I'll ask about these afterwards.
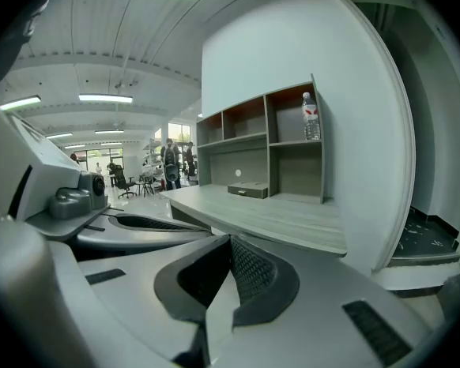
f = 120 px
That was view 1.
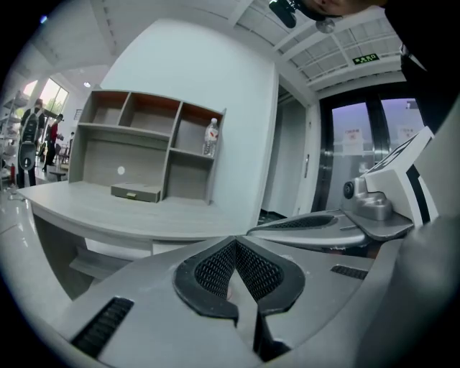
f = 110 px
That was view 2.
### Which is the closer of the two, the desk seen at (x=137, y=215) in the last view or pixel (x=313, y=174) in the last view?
Checking the desk seen at (x=137, y=215) in the last view against pixel (x=313, y=174) in the last view, the one with less depth is the desk seen at (x=137, y=215) in the last view.

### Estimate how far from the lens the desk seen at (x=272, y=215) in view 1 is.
In camera coordinates, the desk seen at (x=272, y=215) in view 1 has a depth of 39.2 cm.

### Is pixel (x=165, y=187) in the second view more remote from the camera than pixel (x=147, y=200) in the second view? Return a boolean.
true

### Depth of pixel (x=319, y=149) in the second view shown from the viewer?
The camera sees pixel (x=319, y=149) in the second view shown at a depth of 133.8 cm.

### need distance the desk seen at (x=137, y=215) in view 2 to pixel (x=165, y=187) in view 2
The distance separating the desk seen at (x=137, y=215) in view 2 and pixel (x=165, y=187) in view 2 is roughly 28.1 cm.

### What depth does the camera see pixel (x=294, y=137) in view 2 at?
Pixel (x=294, y=137) in view 2 is at a depth of 166.9 cm.

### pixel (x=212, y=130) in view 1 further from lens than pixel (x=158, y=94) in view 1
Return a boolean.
false

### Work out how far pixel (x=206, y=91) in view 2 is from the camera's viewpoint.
Seen from the camera, pixel (x=206, y=91) in view 2 lies at a depth of 58.8 cm.

